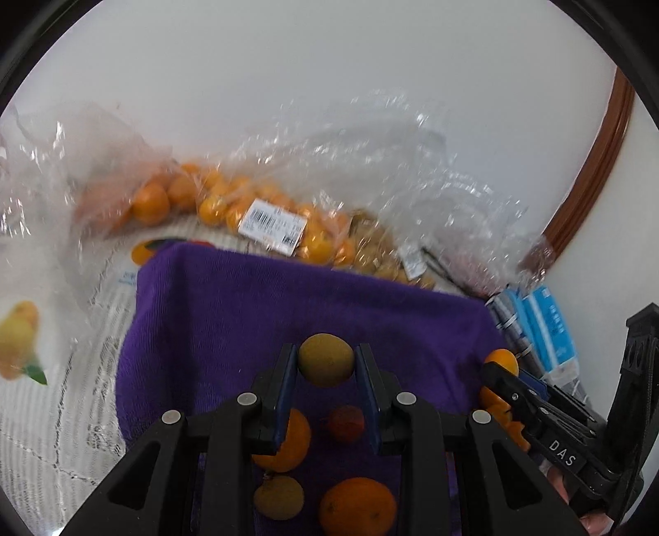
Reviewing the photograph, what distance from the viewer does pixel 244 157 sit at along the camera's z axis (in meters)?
0.23

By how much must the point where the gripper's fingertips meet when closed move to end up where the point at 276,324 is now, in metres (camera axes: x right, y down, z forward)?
(-0.034, -0.008, 0.044)

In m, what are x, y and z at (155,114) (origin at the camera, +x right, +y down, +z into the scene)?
(-0.199, -0.201, 0.194)

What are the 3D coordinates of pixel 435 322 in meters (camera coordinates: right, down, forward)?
(0.114, 0.037, 0.241)

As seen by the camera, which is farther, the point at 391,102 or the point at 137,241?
the point at 391,102

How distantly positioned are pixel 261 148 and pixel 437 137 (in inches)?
9.29

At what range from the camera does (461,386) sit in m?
0.20

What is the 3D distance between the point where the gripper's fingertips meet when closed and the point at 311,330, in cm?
5.6

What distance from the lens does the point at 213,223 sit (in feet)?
0.72

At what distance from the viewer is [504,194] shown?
14.39 inches

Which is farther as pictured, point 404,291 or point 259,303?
point 404,291

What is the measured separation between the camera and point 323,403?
5.89 inches

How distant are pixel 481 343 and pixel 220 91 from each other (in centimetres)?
40.6

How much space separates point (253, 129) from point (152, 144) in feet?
0.42

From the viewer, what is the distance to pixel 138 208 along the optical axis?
175mm

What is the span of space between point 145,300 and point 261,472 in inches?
4.43

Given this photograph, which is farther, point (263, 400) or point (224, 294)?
point (224, 294)

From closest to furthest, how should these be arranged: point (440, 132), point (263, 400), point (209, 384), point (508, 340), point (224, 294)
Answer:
point (263, 400) < point (209, 384) < point (224, 294) < point (508, 340) < point (440, 132)

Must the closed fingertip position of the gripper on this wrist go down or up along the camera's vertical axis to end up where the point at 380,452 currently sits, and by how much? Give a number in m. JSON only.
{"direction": "down", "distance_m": 0.017}

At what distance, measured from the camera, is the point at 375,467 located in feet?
0.42

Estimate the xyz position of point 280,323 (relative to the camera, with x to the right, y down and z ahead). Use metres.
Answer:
(-0.032, 0.026, 0.176)

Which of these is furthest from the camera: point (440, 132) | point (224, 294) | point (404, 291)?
point (440, 132)

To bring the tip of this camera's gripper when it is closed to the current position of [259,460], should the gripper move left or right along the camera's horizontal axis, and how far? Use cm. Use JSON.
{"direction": "left", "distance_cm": 3.1}

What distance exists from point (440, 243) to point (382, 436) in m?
0.29

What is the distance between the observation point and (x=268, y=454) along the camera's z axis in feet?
0.21

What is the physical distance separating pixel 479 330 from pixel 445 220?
169 mm

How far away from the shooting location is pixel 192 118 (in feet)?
0.70
